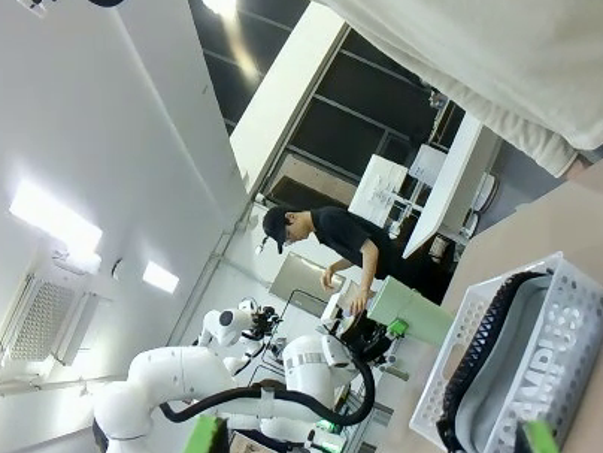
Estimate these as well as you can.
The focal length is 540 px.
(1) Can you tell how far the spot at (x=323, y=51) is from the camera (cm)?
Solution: 519.2 cm.
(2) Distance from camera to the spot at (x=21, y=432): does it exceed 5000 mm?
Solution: No.
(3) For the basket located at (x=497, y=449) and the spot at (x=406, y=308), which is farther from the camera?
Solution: The spot at (x=406, y=308).
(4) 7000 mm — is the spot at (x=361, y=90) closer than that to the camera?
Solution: Yes.
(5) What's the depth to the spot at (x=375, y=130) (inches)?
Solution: 202.6 in.
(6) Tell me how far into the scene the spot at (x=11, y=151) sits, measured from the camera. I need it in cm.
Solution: 270.8 cm.
